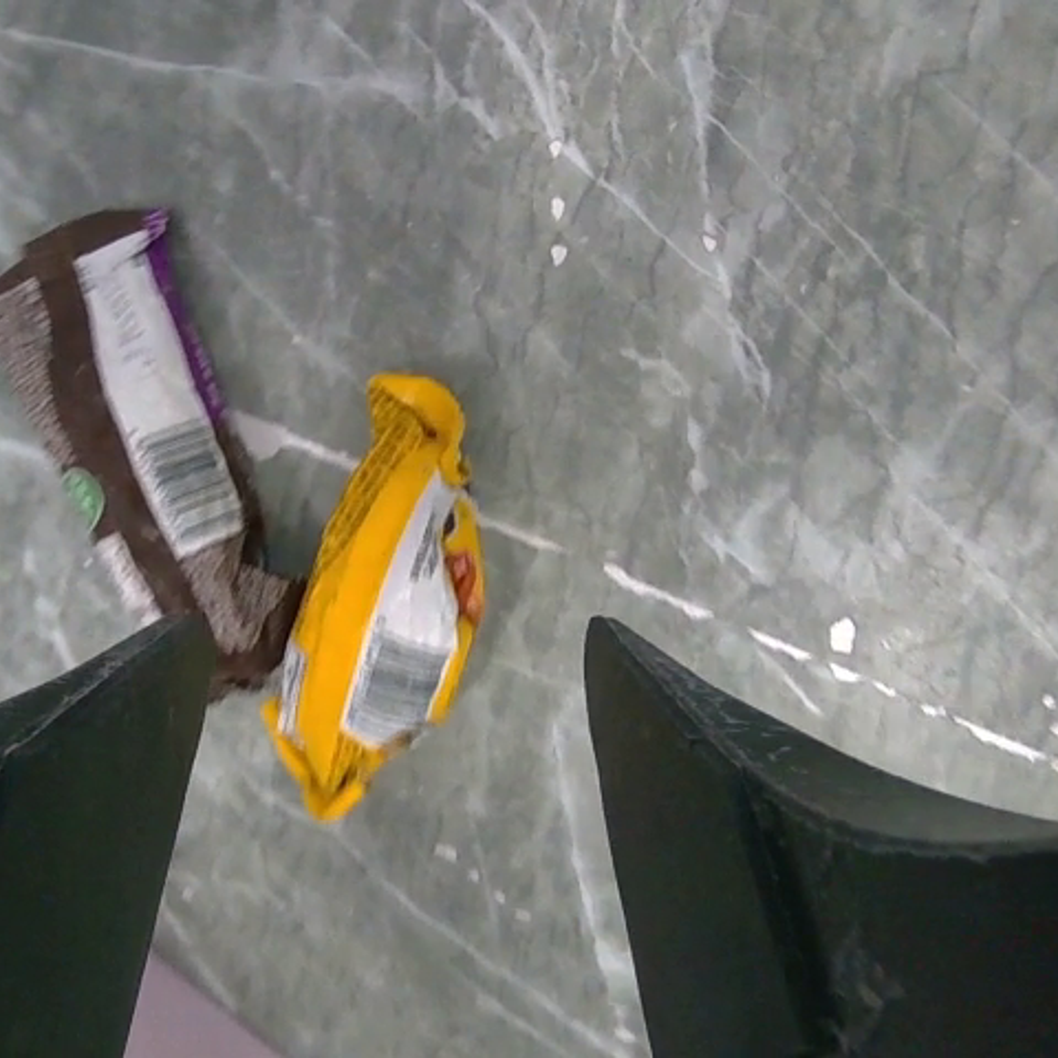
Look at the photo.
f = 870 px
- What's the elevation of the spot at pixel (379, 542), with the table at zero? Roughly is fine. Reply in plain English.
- Its height is 4 cm.
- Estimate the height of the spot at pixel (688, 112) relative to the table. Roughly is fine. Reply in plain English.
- It's 0 cm up.
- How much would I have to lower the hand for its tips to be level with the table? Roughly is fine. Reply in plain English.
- I'd estimate 9 cm.
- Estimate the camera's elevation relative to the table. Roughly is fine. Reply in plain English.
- It's 22 cm up.
